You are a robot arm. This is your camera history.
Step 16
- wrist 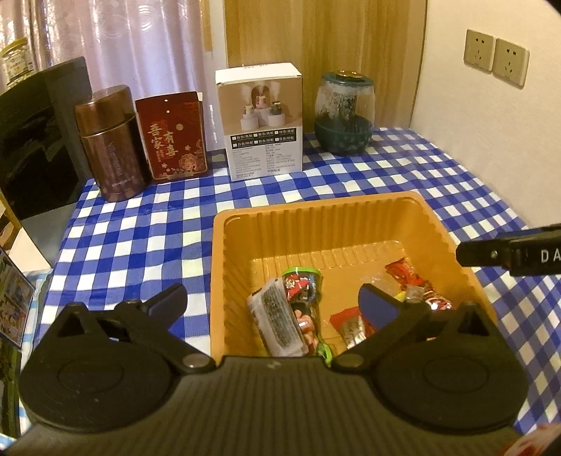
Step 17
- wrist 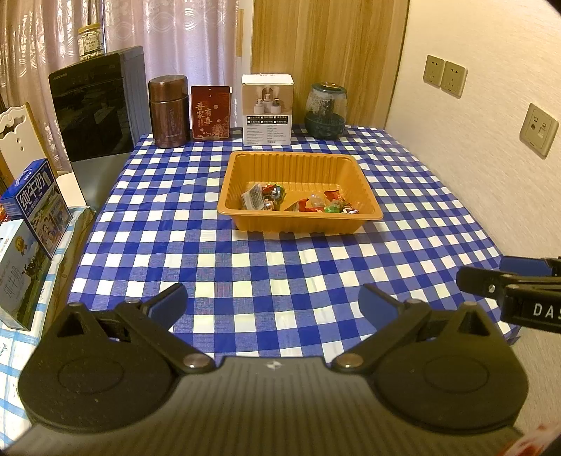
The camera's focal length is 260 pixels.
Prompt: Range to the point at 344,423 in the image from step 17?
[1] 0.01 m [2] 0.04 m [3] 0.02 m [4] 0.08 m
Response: 2

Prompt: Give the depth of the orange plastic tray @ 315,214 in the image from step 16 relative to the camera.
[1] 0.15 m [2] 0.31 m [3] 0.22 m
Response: 2

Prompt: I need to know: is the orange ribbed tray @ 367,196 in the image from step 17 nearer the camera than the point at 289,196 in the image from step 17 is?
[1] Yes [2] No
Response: 1

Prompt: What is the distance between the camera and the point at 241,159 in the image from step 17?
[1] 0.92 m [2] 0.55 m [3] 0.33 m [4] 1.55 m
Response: 2

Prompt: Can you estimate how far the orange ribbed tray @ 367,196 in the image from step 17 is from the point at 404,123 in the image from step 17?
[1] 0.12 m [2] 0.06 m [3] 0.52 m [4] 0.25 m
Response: 3

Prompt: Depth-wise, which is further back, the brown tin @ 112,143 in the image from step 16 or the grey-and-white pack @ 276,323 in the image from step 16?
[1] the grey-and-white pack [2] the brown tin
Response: 2

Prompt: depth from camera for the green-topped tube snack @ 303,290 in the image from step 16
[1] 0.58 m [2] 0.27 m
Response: 2

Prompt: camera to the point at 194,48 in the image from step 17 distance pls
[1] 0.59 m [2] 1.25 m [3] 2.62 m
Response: 2

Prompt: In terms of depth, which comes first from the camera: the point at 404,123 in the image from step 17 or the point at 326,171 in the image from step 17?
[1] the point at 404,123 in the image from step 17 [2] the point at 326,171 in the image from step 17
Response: 2

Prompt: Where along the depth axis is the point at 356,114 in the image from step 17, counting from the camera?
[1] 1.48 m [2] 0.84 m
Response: 2

